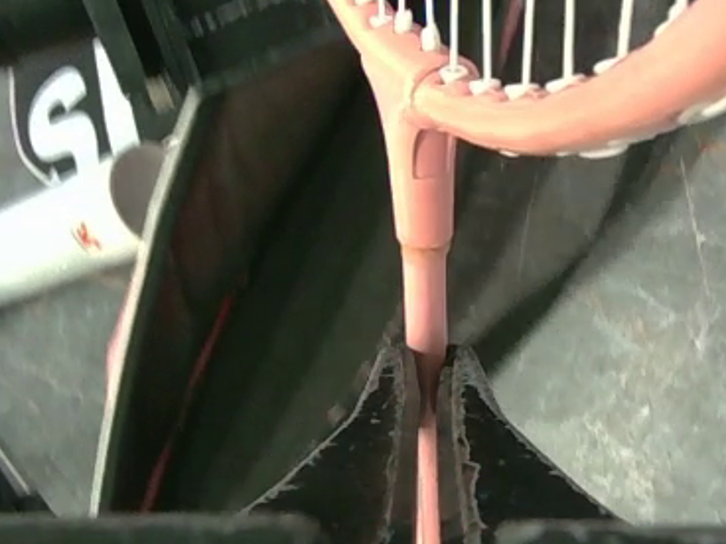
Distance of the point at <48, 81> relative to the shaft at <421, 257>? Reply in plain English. The segment joining the shaft at <421, 257> and the point at <48, 81> has a length of 59.7 cm.
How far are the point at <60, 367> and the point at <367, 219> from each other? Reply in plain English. Going straight from the point at <60, 367> to the point at <367, 219> covers 32.6 cm.
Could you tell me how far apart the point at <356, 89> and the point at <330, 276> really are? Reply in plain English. The point at <356, 89> and the point at <330, 276> are 9.4 cm apart.
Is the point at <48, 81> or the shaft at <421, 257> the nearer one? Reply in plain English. In this photo, of the point at <48, 81> and the shaft at <421, 257>, the one closer to the camera is the shaft at <421, 257>.
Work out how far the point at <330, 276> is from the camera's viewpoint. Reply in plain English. The depth at the point at <330, 276> is 43.0 cm.
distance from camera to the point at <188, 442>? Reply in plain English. Along the camera's viewing axis, the point at <188, 442> is 44.9 cm out.
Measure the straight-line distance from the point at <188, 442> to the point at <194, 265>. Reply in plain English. The vector from the point at <188, 442> to the point at <194, 265> has a length of 11.0 cm.
